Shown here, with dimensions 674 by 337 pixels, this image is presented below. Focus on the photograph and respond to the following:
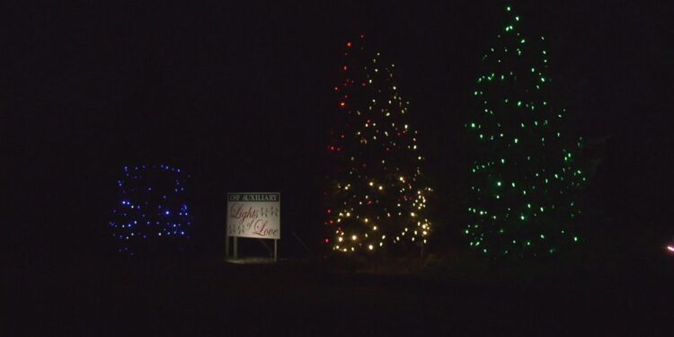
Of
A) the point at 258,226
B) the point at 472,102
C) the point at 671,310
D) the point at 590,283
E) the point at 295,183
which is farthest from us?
the point at 295,183

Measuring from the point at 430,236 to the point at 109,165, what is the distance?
17973 mm

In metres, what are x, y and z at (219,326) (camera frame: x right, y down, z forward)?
(-1.65, 2.22, 9.59)

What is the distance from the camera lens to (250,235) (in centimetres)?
1980

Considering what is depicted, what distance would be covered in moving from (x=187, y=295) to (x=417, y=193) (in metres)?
6.60

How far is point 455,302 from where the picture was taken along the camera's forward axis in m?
12.0

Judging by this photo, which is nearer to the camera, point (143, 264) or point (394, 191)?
point (394, 191)

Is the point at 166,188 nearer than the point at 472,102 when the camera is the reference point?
No

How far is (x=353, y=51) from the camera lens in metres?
17.2

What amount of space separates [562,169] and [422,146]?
494cm

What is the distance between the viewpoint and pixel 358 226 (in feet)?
55.5

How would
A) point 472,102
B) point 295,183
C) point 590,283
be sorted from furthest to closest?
point 295,183 → point 472,102 → point 590,283

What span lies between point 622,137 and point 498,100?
7.94 m

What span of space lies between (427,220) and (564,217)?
397cm

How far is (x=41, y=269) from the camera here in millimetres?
18969

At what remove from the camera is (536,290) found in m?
11.9

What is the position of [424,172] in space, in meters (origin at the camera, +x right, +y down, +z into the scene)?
(2.28, 0.09, 17.81)

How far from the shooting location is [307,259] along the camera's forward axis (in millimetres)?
20297

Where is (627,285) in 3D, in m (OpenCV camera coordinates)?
(5.11, 2.05, 12.02)

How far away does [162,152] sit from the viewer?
2920 cm

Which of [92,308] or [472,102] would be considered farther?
[472,102]

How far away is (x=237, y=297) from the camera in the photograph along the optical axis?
41.6 ft

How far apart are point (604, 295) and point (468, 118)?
534 centimetres
